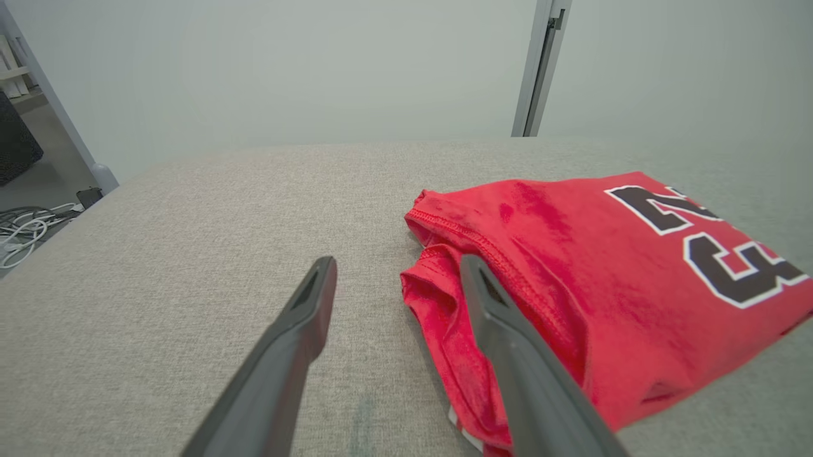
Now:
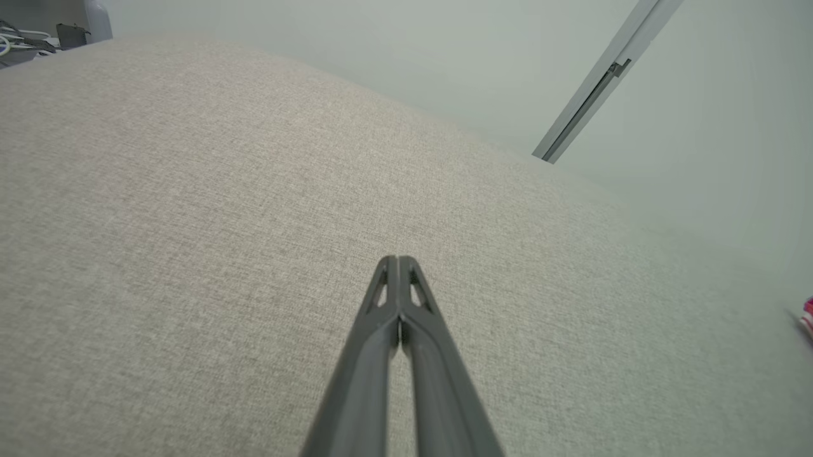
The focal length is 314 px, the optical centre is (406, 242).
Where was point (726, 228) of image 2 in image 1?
[744, 120]
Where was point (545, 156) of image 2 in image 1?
[525, 129]
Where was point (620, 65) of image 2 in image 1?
[556, 18]
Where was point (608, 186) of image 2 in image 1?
[601, 131]
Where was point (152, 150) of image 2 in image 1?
[151, 274]
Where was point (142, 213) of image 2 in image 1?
[152, 328]
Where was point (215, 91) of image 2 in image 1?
[194, 204]
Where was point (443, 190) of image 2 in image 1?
[408, 208]
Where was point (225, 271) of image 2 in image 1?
[224, 353]
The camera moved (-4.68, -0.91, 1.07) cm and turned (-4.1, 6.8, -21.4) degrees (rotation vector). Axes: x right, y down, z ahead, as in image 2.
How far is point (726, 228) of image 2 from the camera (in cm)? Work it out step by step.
Same point in image 1: (744, 120)
Lens distortion: too large to triangulate
Depth by eye ~ 77.7 cm
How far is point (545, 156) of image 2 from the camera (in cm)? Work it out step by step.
Same point in image 1: (525, 129)
Lens distortion: small
With the camera's turn undone = (525, 129) rotated by (4.1, -6.8, 21.4) degrees = (523, 153)
Shift in x = 523 - 545 = -22 px
Pixels from centre = 523 - 406 = 117 px
Depth = (focal length * move right - pixels from centre * move ahead) / shift = (314 * (-4.68) - 117 * 1.07) / (-22) = (-1469.52 - 125.19) / (-22) = -1594.71 / (-22) = 72.5 cm
